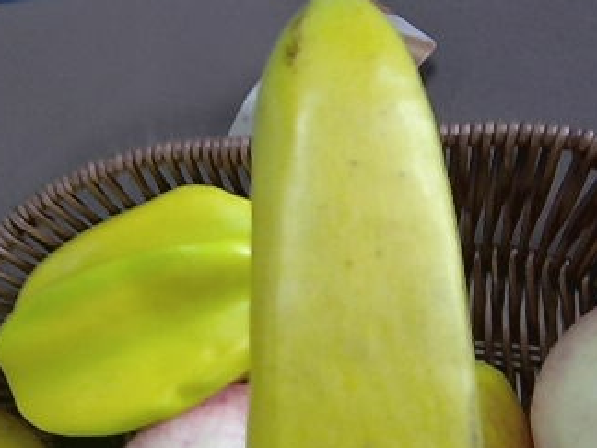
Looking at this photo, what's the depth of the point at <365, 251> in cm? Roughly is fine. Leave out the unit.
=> 12
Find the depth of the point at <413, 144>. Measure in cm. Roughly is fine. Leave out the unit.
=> 13
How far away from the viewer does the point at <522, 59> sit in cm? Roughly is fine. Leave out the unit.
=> 29
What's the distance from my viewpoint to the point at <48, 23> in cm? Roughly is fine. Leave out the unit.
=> 33
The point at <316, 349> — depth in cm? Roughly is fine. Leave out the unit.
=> 12
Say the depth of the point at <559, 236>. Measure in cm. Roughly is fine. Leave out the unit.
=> 27
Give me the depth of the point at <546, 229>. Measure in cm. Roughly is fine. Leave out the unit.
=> 27
